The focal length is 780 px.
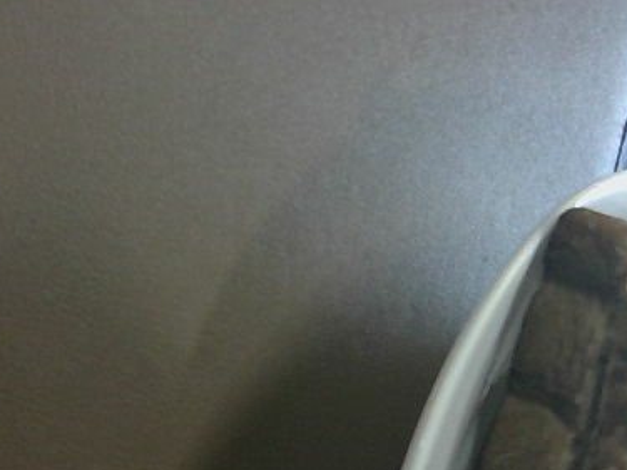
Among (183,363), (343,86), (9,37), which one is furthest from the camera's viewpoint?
(343,86)

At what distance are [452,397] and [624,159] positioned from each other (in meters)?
0.13

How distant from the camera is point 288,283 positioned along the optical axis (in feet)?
0.51

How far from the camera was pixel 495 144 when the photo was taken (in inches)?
7.68

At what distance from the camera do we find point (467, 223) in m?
0.19

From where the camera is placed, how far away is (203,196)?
5.60 inches

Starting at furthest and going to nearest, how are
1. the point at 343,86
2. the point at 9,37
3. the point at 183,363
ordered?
the point at 343,86
the point at 183,363
the point at 9,37

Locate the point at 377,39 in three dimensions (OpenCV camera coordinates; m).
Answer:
(0.014, -0.042, 0.168)

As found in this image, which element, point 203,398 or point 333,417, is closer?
point 203,398

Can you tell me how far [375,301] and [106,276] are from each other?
6.3 centimetres

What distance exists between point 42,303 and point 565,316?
9.3 centimetres

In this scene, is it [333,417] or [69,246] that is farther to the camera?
[333,417]

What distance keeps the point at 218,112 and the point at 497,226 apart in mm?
86

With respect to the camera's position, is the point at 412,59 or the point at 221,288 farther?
the point at 412,59

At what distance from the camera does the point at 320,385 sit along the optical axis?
6.38 inches

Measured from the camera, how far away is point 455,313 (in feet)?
0.62

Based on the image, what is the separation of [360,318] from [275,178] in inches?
1.49

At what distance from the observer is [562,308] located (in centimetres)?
14.6

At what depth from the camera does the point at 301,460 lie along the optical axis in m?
0.16

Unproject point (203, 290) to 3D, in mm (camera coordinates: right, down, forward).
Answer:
(-20, 10, 143)

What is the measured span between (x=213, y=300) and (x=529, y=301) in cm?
6.1

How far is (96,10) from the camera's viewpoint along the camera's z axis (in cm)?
12.8

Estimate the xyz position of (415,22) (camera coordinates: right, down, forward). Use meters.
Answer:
(0.023, -0.047, 0.175)
